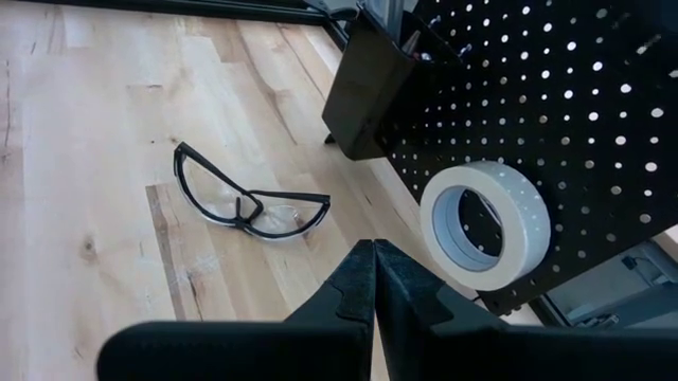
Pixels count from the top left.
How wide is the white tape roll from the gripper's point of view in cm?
11.6 centimetres.
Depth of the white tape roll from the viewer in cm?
30.1 centimetres.
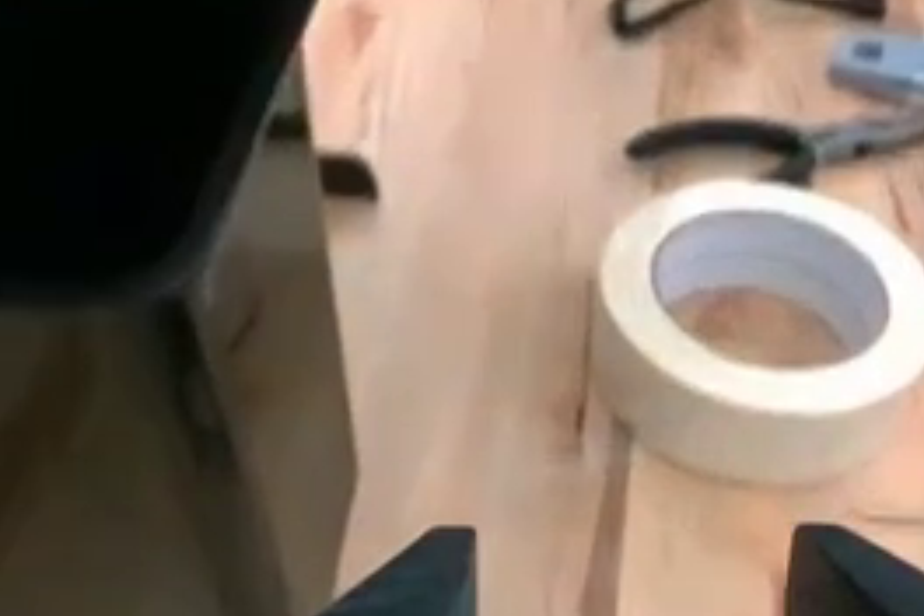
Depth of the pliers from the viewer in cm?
50.0 centimetres.
